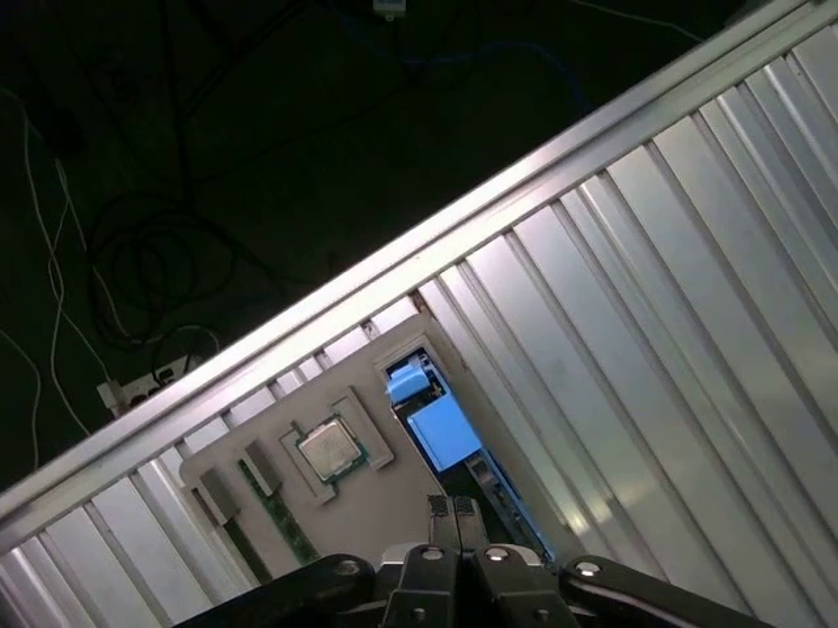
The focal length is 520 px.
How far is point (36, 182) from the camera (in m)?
1.190
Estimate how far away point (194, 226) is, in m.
1.188
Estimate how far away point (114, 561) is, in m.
0.367
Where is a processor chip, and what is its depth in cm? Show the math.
Pixel: (330, 448)
Edges: (316, 430), (345, 471)
Span in pixels = √((345 − 316)² + (471 − 430)²) = 50 px
Actual span ≈ 3.5 cm
Depth = focal length × actual span ÷ span in pixels = 520 × 3.5 ÷ 50 = 36.4 cm
